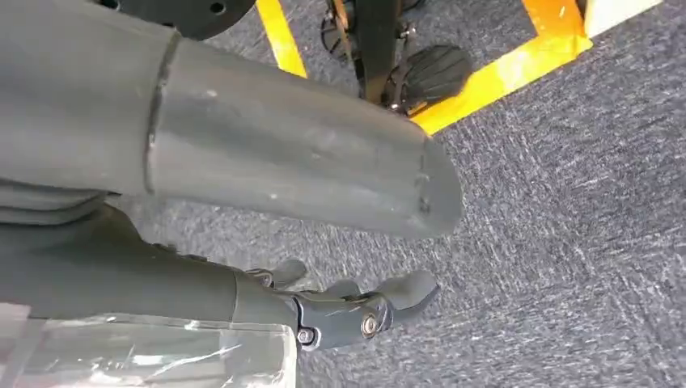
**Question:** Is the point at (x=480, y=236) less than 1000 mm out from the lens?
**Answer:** yes

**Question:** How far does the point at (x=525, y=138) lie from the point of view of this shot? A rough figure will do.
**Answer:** around 575 mm

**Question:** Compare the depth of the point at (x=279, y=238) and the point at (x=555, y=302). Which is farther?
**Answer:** the point at (x=279, y=238)

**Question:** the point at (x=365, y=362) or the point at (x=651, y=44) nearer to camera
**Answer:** the point at (x=651, y=44)

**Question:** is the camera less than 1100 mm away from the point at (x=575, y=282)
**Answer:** yes

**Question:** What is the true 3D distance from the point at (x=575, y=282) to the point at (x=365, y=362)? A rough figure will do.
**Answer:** around 424 mm

